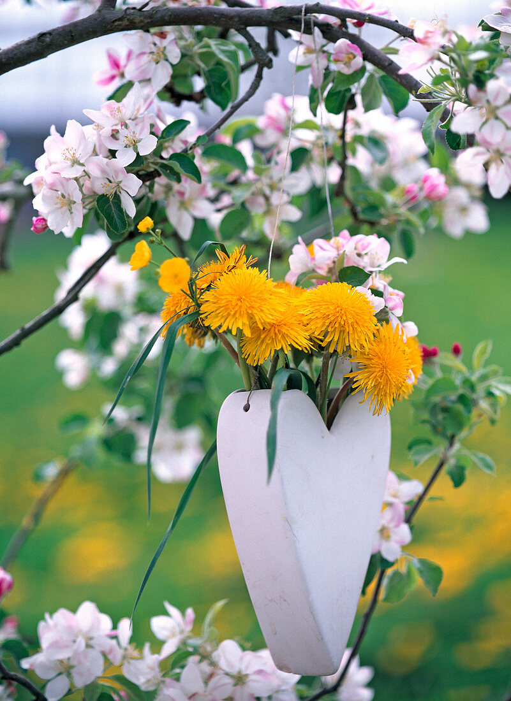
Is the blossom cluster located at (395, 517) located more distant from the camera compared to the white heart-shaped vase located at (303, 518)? Yes
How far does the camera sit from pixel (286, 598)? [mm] ~542 millimeters
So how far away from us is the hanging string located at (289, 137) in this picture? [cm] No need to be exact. ~60 centimeters
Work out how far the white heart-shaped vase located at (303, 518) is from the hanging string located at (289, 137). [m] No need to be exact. ~0.23 meters
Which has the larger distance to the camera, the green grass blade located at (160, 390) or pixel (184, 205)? Pixel (184, 205)
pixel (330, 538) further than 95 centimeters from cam No
